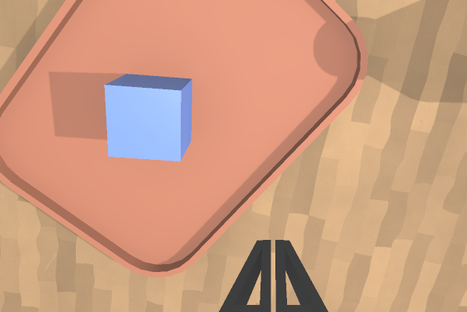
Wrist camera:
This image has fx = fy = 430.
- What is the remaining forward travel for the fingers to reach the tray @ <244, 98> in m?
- Approximately 0.166 metres.
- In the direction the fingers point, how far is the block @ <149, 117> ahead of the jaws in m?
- Approximately 0.127 metres.
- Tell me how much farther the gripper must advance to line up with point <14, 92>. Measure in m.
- Approximately 0.158 metres.
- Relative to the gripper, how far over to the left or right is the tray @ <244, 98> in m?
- Left: 0.017 metres.
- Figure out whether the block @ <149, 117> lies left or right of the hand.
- Left.
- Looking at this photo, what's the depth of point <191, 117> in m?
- Approximately 0.259 metres.
